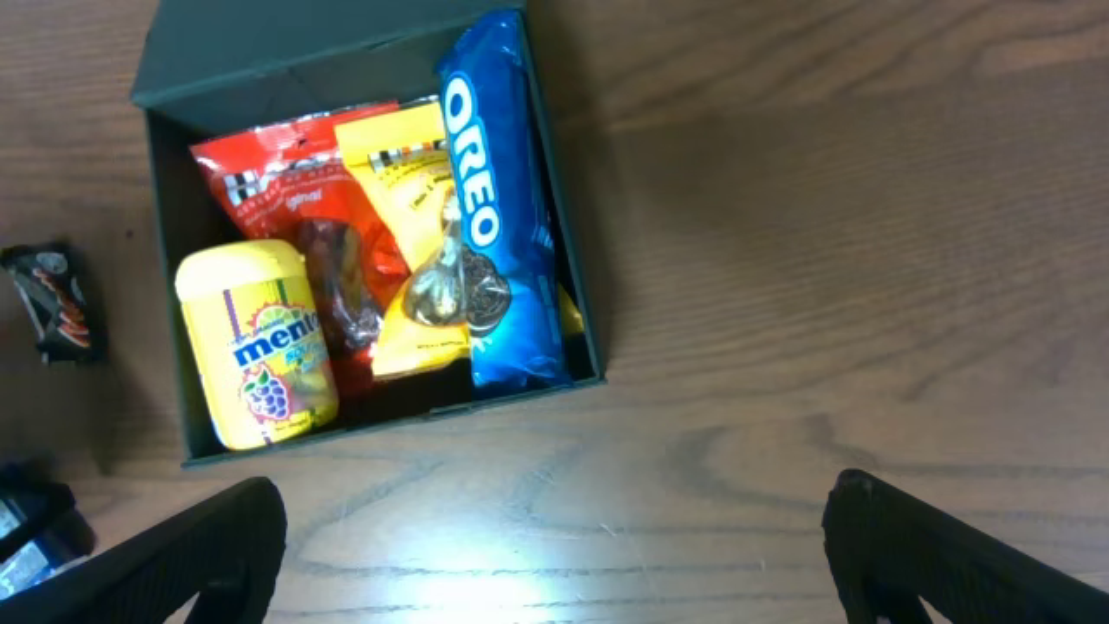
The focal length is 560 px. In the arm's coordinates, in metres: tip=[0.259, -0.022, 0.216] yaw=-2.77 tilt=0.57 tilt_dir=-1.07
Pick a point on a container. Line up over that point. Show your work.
Container: at (245, 292)
Going straight down, the gripper lands at: (582, 426)
Offset right in the image ≈ -0.145 m
Offset up in the image ≈ 0.062 m
Image right, in the arm's axes = (cos(yaw), sin(yaw)) = (cos(-2.77), sin(-2.77)) = (-0.932, -0.363)
Image up, in the arm's axes = (-sin(yaw), cos(yaw)) = (0.363, -0.932)
Move = offset right × image right + offset up × image up = -0.145 × (-0.932, -0.363) + 0.062 × (0.363, -0.932) = (0.158, -0.005) m
New position = tip + move = (0.259, -0.022) + (0.158, -0.005) = (0.417, -0.027) m
Length of the move = √(0.158² + (-0.005)²) = 0.158 m
Lined up before moving (within 0.02 m)? 0.158 ≥ 0.02, so no
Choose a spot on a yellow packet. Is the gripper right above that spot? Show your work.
Yellow packet: at (390, 144)
Going straight down, the gripper lands at: (582, 426)
Offset right in the image ≈ -0.103 m
Offset up in the image ≈ 0.152 m
Image right, in the arm's axes = (cos(yaw), sin(yaw)) = (cos(-2.77), sin(-2.77)) = (-0.932, -0.363)
Image up, in the arm's axes = (-sin(yaw), cos(yaw)) = (0.363, -0.932)
Move = offset right × image right + offset up × image up = -0.103 × (-0.932, -0.363) + 0.152 × (0.363, -0.932) = (0.151, -0.104) m
New position = tip + move = (0.259, -0.022) + (0.151, -0.104) = (0.410, -0.126) m
Length of the move = √(0.151² + (-0.104)²) = 0.183 m
Lined up (within 0.02 m)? 0.183 ≥ 0.02, so no
